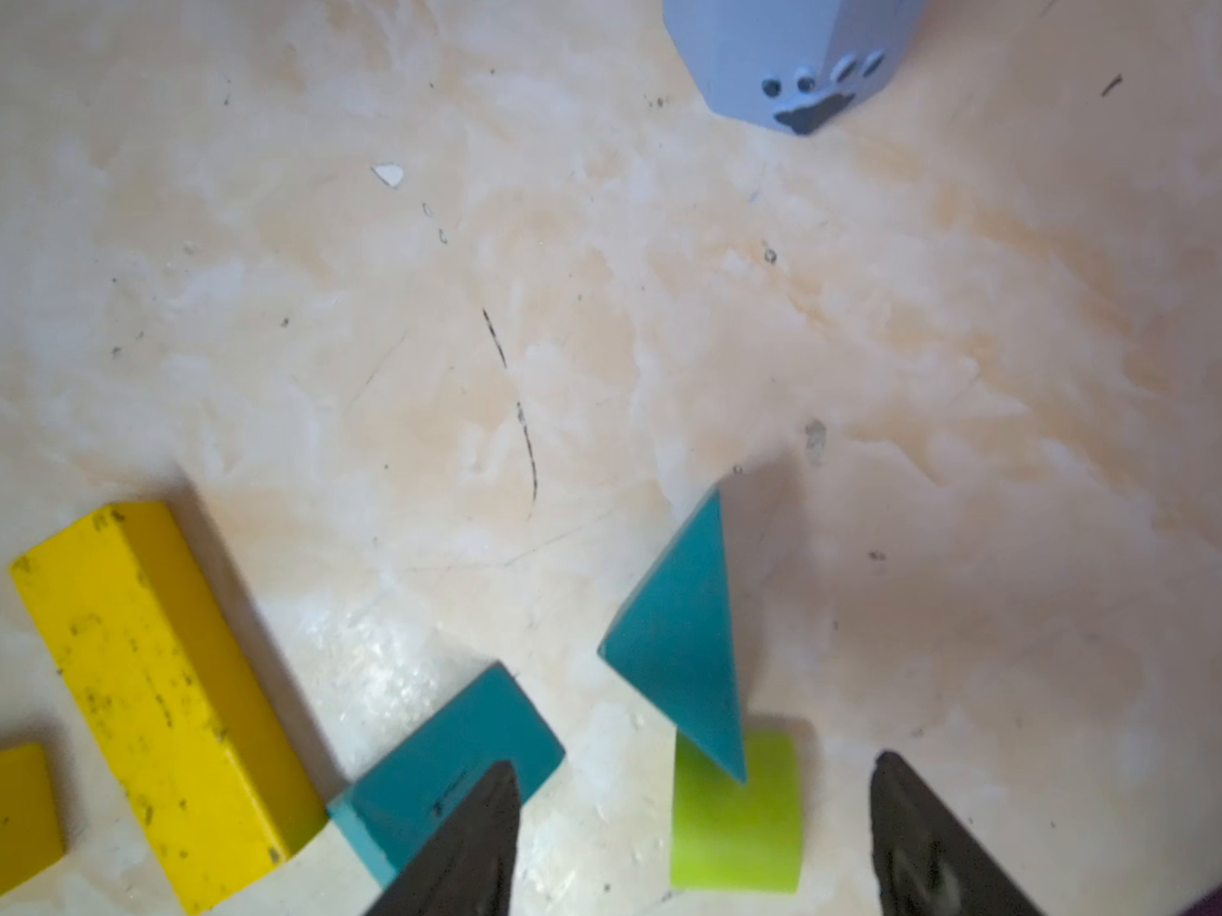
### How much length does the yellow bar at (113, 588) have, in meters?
about 0.089 meters

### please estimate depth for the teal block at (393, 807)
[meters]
about 0.119 meters

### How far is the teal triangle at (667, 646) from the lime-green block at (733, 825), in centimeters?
about 4.5 centimeters

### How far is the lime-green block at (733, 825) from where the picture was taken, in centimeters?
about 12.6 centimeters

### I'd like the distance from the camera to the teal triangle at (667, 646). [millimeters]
about 113 millimeters

